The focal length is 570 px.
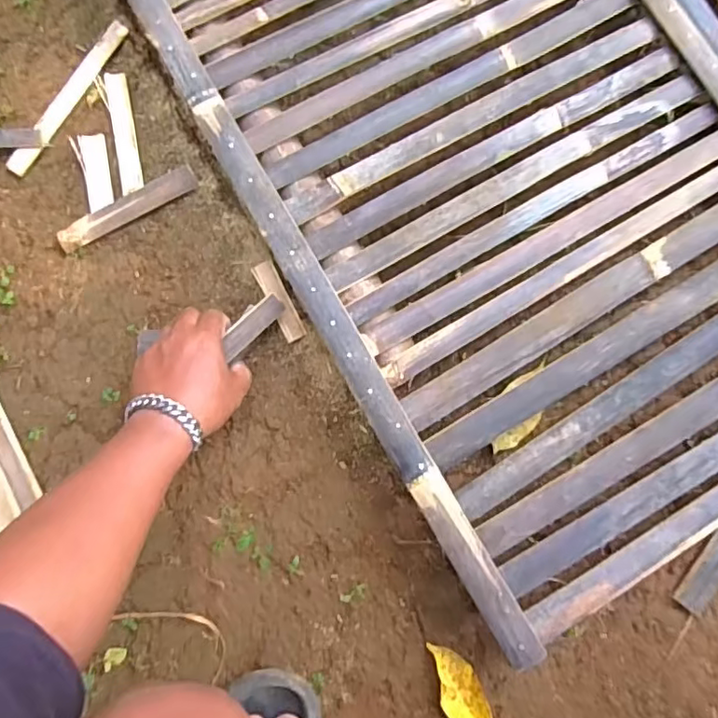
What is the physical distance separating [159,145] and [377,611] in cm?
52.2

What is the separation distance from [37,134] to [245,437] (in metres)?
0.392

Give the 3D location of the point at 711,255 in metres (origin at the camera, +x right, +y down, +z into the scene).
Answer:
(0.368, -0.113, 0.628)

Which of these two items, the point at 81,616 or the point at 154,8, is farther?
the point at 154,8

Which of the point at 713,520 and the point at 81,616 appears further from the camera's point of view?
the point at 713,520

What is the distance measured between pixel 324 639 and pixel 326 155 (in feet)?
1.522

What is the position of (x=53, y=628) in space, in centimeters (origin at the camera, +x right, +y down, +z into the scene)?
(-17.1, 14.8, 32.7)

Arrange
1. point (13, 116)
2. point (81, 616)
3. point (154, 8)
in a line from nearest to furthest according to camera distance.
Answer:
1. point (81, 616)
2. point (154, 8)
3. point (13, 116)

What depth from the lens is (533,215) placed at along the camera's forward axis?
56.1cm

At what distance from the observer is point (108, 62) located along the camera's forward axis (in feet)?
1.885

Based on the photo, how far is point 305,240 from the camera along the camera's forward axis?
0.530 metres

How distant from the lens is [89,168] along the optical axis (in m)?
0.569

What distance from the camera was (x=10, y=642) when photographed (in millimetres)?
280

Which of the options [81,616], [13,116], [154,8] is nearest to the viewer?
[81,616]

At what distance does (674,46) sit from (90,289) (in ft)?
2.157

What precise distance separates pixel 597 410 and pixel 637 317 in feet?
0.332

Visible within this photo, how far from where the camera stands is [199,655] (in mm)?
570

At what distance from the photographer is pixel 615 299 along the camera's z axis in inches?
22.78

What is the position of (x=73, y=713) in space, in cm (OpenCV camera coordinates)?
(-13.6, 16.5, 28.2)

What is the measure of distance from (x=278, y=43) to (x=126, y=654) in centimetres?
61.5

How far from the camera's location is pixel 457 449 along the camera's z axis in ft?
1.778

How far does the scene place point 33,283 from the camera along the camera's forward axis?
1.879ft

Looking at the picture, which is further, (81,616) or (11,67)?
(11,67)
